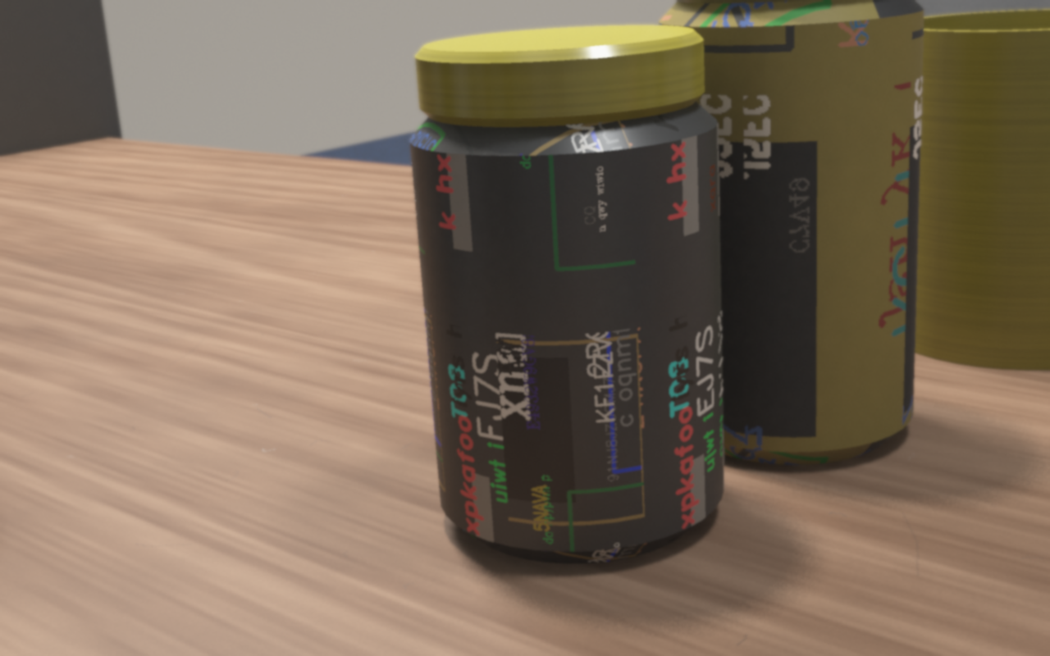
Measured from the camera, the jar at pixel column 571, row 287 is 27 cm away.
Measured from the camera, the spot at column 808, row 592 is 27 cm away.
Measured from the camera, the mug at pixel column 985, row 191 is 39 cm away.
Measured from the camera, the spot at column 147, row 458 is 37 cm away.
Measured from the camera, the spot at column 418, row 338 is 47 cm away.
